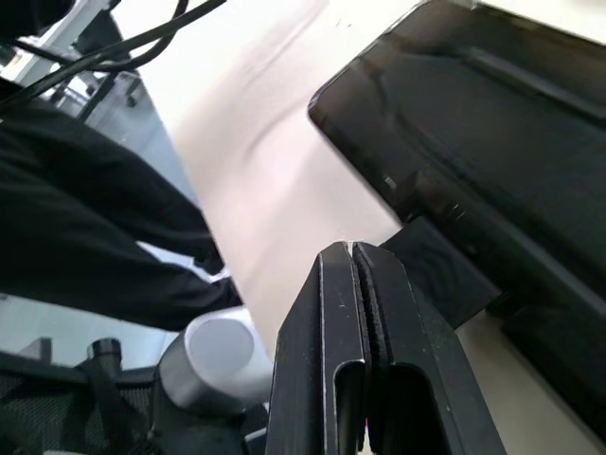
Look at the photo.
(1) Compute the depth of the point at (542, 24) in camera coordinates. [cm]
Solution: ~12cm
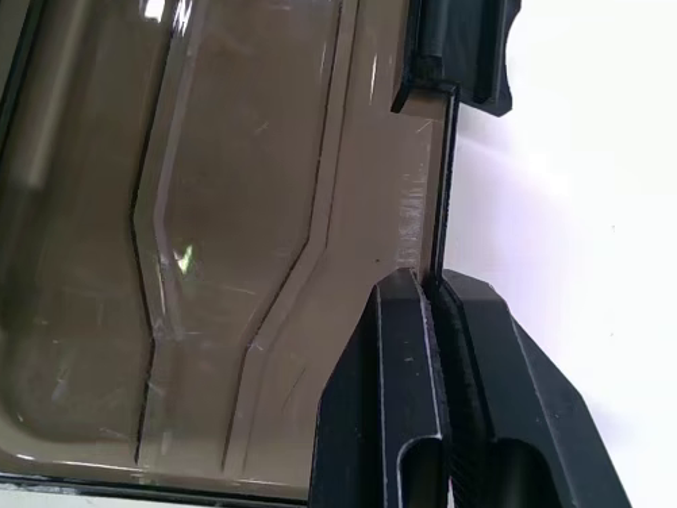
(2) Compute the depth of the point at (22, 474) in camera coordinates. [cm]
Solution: ~10cm
